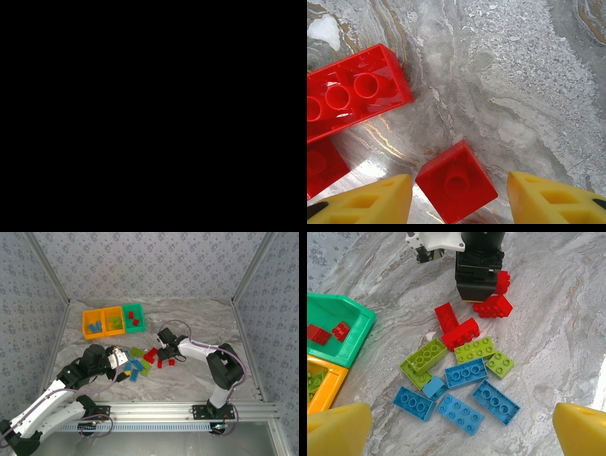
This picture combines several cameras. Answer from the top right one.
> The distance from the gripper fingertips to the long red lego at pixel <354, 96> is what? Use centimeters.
7
